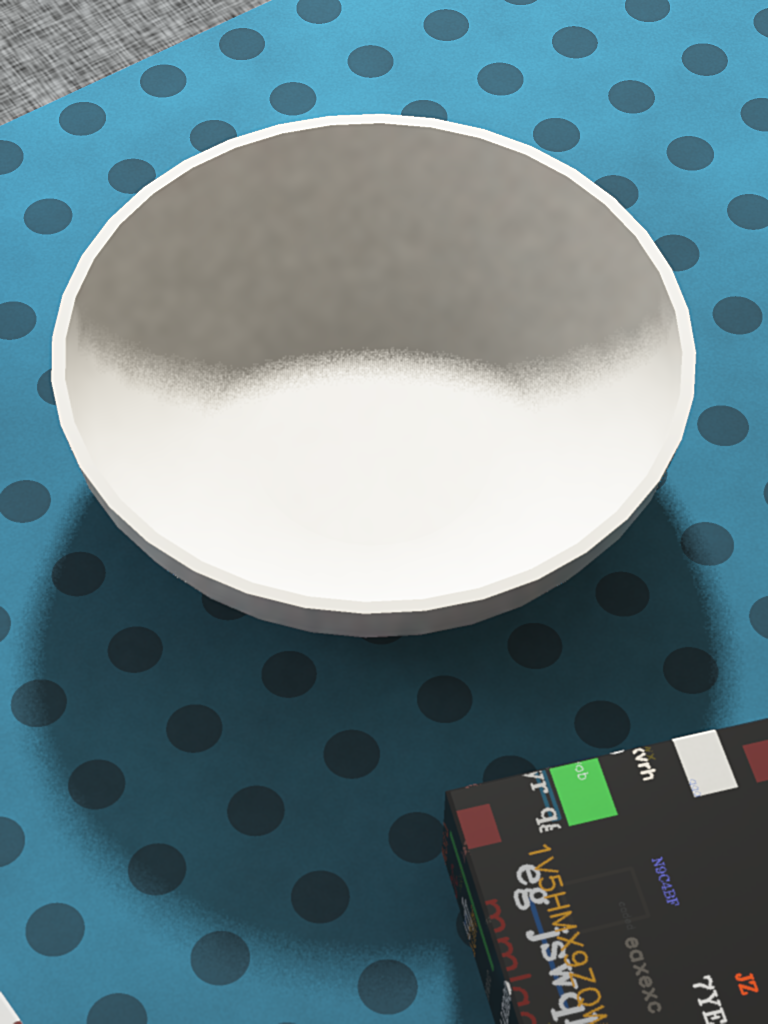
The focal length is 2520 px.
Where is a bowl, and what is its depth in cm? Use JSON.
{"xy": [373, 373], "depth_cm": 61.0}
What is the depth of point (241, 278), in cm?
61.4
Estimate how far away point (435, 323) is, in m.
0.618
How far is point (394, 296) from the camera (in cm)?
62.0
